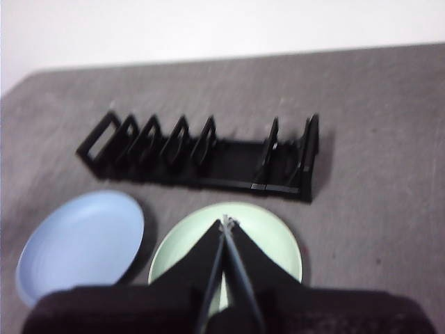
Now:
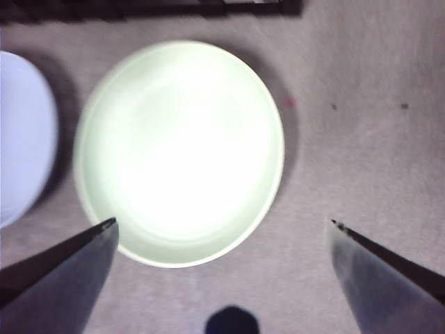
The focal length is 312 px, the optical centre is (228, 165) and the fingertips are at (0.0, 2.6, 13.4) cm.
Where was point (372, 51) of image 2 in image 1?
[355, 228]
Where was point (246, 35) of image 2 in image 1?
[278, 208]
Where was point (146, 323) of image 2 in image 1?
out of view
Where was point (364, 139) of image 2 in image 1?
[355, 279]
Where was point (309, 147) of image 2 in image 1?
[318, 279]
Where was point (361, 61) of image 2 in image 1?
[349, 232]
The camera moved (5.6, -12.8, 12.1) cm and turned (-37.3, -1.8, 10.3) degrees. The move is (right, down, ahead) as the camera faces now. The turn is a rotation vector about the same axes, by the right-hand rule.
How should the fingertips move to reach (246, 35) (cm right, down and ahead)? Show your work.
Same point in image 1: (278, 208)
Lens distortion: small
With the camera's turn undone = (278, 208) rotated by (37.3, 1.8, -10.3) degrees = (284, -24)
Parallax in y = -24 - 35 = -59 px
Pixels from centre = -24 - 165 = -189 px
Depth = (focal length * move down - pixels from centre * move ahead) / parallax = (312 * (-12.8) - (-189) * 12.1) / (-59) = (-3993.6 - (-2286.9)) / (-59) = -1706.7 / (-59) = 28.9 cm
Right of the camera = (x - centre x) * depth / focal length = (246 - 228) * 28.9 / 312 = 1.7 cm
Down from the camera = (y - centre y) * depth / focal length = (35 - 165) * 28.9 / 312 = -12.0 cm
From the fingertips = (right, down, depth) - fingertips = (1.7, -12.0, 28.9) - (0.0, 2.6, 13.4) = (1.7, -14.6, 15.5) cm
Would closing now pinch that exact spot? no
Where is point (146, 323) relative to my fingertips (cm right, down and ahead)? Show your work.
Same point in image 1: out of view, so can't triangulate
Depth by eye ~ 30.5 cm
Right of the camera ~ -7.9 cm
Down from the camera ~ 15.2 cm
From the fingertips = (right, down, depth) - fingertips = (-7.9, 15.2, 30.5) - (0.0, 2.6, 13.4) = (-7.9, 12.6, 17.1) cm
Would closing now pinch that exact spot? no
